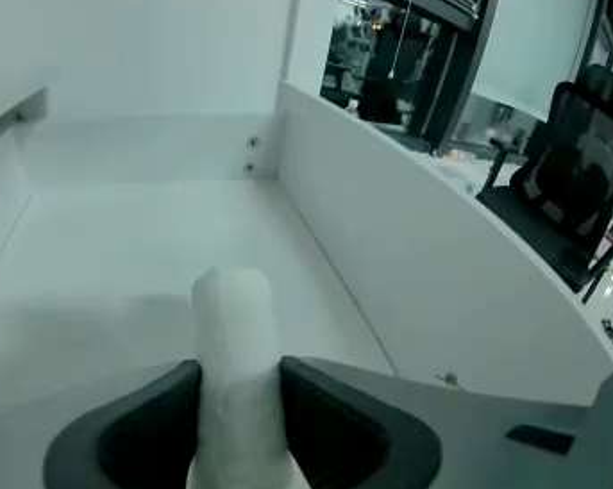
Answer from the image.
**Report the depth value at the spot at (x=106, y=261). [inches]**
About 7.6 in.

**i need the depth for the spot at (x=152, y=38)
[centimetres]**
About 36.7 cm.

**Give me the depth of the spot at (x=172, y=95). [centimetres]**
About 45.9 cm.

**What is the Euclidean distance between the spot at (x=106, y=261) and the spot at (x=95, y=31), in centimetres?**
About 45.7 cm.

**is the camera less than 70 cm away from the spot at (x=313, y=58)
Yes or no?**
Yes.

